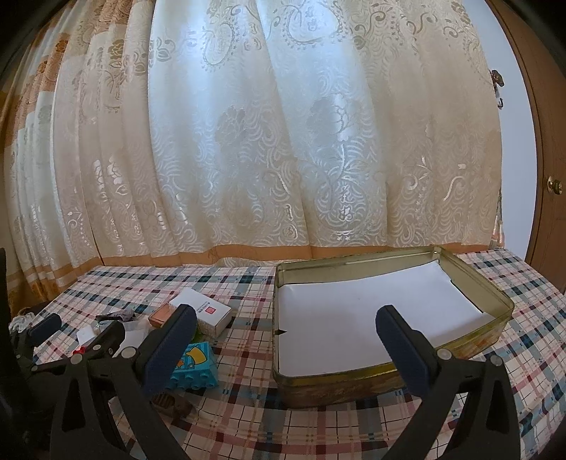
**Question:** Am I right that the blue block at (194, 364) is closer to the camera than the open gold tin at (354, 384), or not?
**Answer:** No

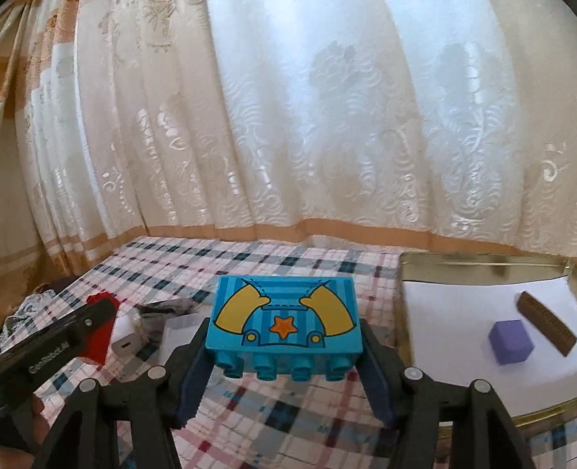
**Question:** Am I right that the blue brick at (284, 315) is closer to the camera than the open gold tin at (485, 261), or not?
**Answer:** Yes

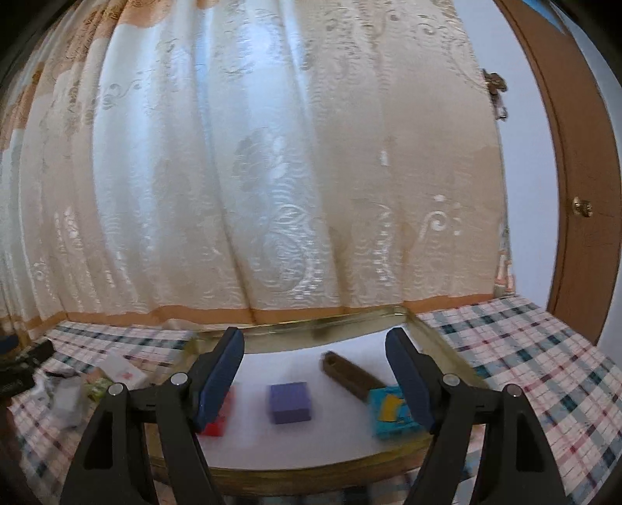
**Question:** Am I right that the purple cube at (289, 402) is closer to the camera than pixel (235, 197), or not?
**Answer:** Yes

